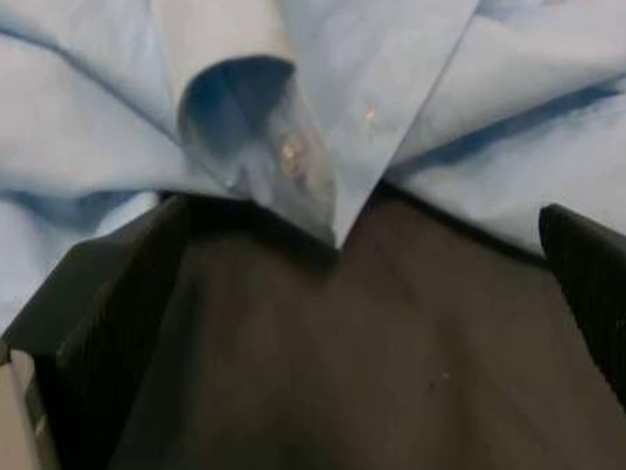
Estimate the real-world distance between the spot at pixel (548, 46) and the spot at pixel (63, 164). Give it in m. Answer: 0.181
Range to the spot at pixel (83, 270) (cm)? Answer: 9.3
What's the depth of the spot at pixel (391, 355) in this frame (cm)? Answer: 17.4
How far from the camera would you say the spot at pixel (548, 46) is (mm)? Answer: 168
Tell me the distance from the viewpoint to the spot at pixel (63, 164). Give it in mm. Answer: 154
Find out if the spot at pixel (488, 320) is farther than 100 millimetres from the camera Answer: Yep.
